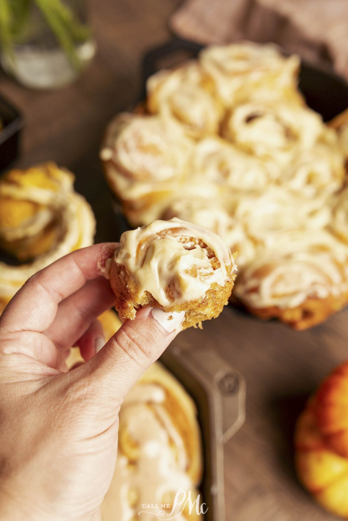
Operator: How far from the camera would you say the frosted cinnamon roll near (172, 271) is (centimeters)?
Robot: 25.7 cm.
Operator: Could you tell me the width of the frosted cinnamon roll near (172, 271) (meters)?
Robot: 0.053 m.
